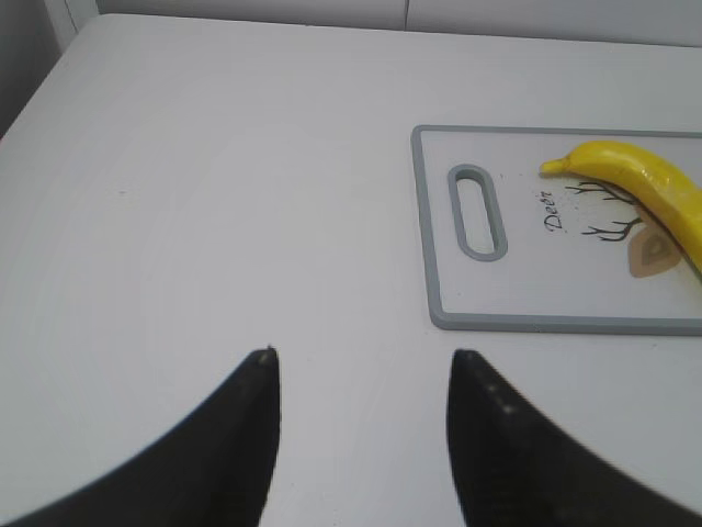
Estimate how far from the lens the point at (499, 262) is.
Its depth is about 428mm.
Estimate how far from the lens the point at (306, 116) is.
Its depth is about 545mm.
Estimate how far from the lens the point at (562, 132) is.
Its depth is about 532mm.
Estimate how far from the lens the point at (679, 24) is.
Its depth is about 647mm.
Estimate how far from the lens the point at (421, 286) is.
Its depth is about 417mm.
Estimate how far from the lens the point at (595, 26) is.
Its depth is about 658mm.
